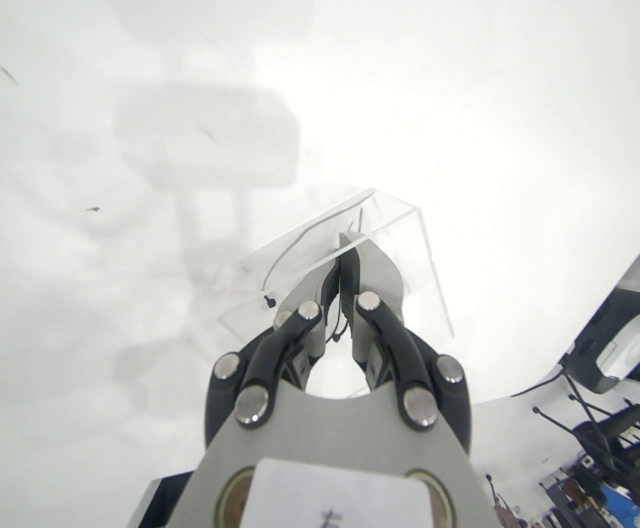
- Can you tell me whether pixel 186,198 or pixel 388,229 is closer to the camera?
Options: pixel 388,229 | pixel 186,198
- pixel 186,198
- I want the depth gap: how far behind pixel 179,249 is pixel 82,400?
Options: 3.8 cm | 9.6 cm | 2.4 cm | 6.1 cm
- 2.4 cm
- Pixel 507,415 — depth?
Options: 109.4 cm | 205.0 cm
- 205.0 cm
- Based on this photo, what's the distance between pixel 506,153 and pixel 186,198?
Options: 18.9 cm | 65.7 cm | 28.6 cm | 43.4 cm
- 18.9 cm
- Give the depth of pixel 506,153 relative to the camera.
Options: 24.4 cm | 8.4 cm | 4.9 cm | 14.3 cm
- 14.3 cm
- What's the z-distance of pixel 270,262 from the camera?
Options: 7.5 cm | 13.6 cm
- 13.6 cm
